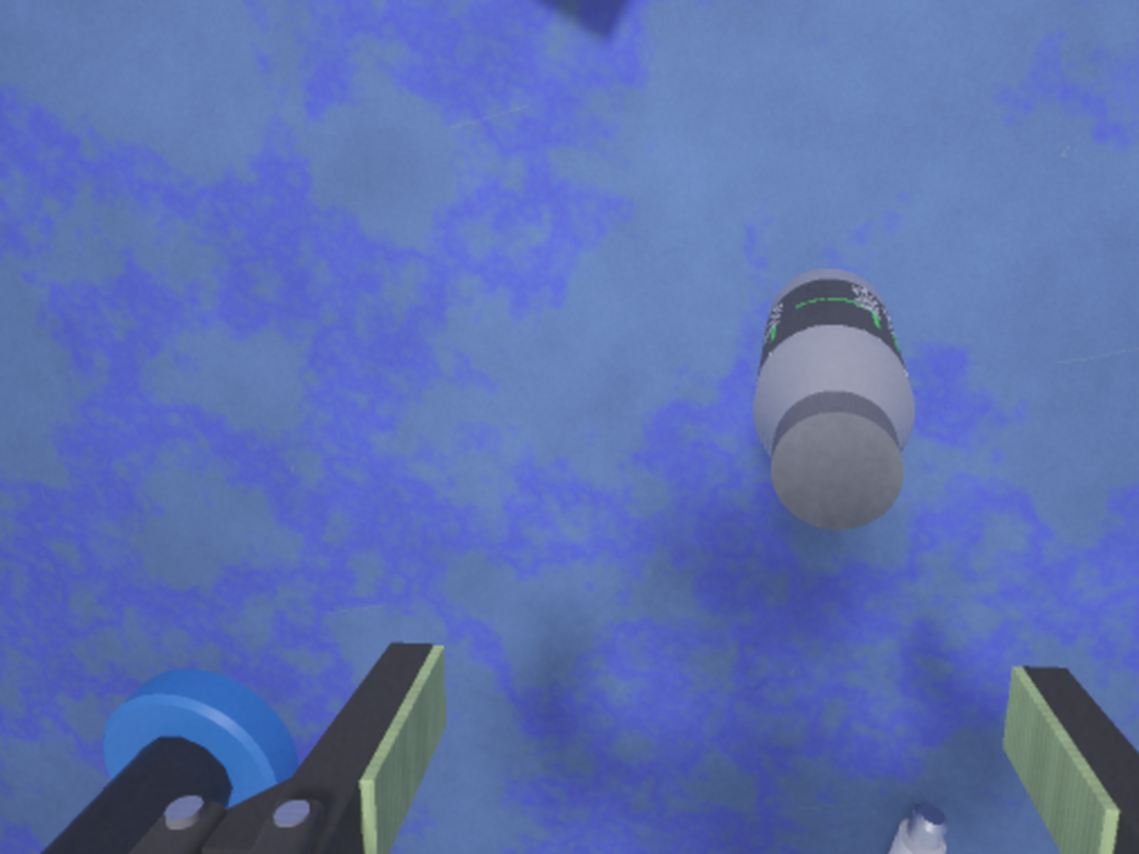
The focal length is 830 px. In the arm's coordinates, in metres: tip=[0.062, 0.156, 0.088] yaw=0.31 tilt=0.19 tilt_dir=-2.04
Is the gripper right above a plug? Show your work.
Plug: at (918, 843)
Spot straight below the gripper: (765, 398)
Gap right in the picture: about 0.075 m
Gap up in the picture: about -0.185 m
Picture right, in the arm's axes = (cos(yaw), sin(yaw)) = (cos(0.31), sin(0.31)) = (0.952, 0.305)
Picture up, in the arm's axes = (-sin(yaw), cos(yaw)) = (-0.305, 0.952)
Move = gap right * picture right + gap up * picture up = 0.075 * (0.952, 0.305) + (-0.185) * (-0.305, 0.952) = (0.128, -0.153) m
Goal = tip + move = (0.062, 0.156) + (0.128, -0.153) = (0.190, 0.003) m
Distance to move = sqrt(0.128^2 + (-0.153)^2) = 0.199 m
Lined up (within 0.02 m)? 0.199 >= 0.02, so no
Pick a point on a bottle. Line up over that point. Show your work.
Bottle: at (832, 400)
Spot straight below the gripper: (765, 398)
Gap right in the picture: about 0.018 m
Gap up in the picture: about 0.044 m
Picture right, in the arm's axes = (cos(yaw), sin(yaw)) = (cos(0.31), sin(0.31)) = (0.952, 0.305)
Picture up, in the arm's axes = (-sin(yaw), cos(yaw)) = (-0.305, 0.952)
Move = gap right * picture right + gap up * picture up = 0.018 * (0.952, 0.305) + 0.044 * (-0.305, 0.952) = (0.004, 0.047) m
Goal = tip + move = (0.062, 0.156) + (0.004, 0.047) = (0.066, 0.203) m
Distance to move = sqrt(0.004^2 + 0.047^2) = 0.047 m
Lined up to begin with (within 0.02 m)? 0.047 >= 0.02, so no
